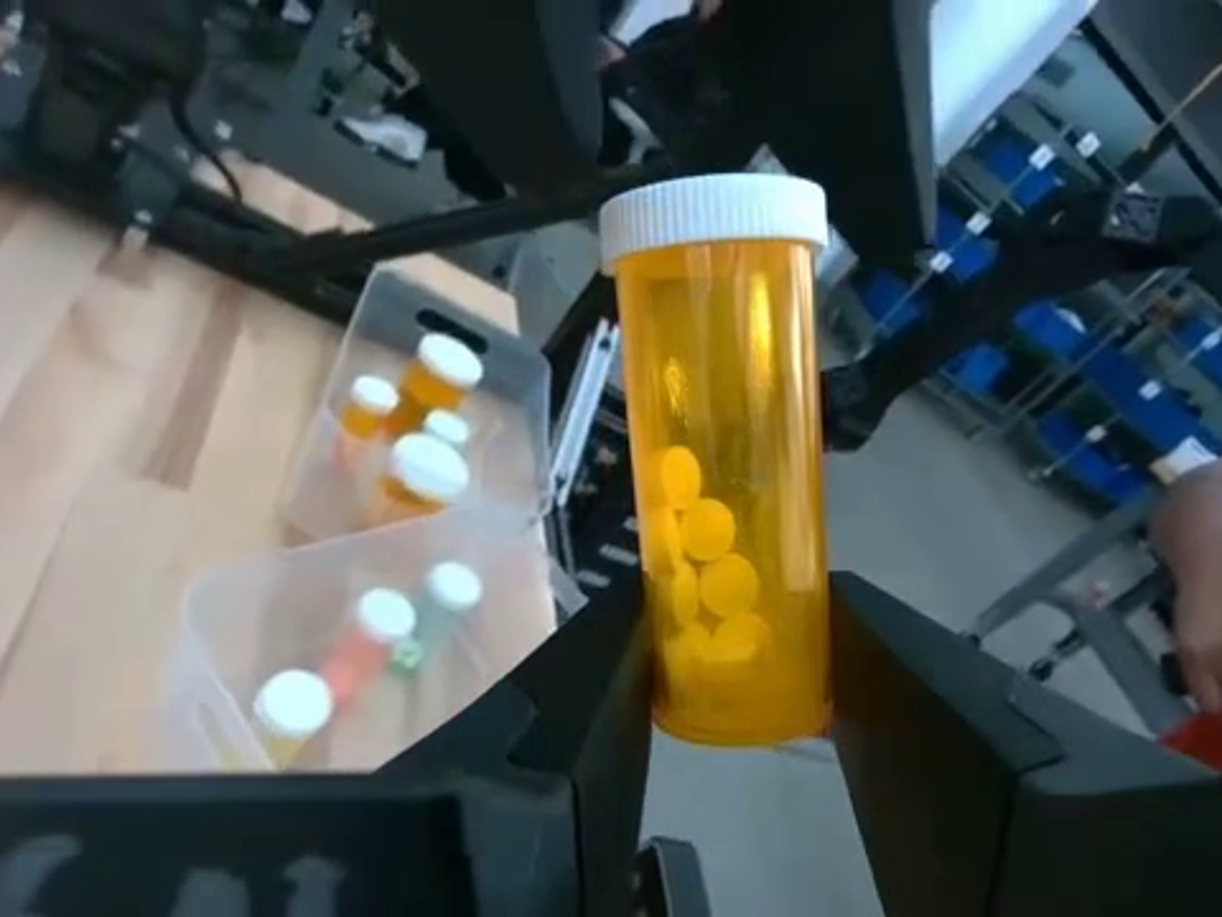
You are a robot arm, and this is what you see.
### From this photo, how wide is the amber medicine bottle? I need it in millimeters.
23 mm.

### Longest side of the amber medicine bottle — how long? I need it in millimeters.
64 mm.

